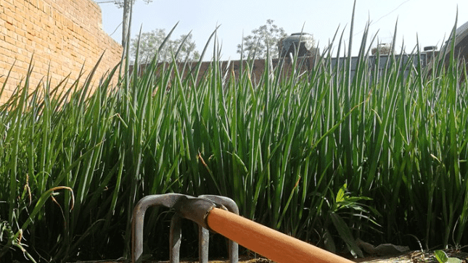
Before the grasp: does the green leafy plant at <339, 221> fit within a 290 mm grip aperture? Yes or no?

Yes.

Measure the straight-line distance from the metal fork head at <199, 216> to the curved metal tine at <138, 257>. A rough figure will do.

I get 116 mm.

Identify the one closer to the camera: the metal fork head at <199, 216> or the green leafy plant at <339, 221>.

Closer: the metal fork head

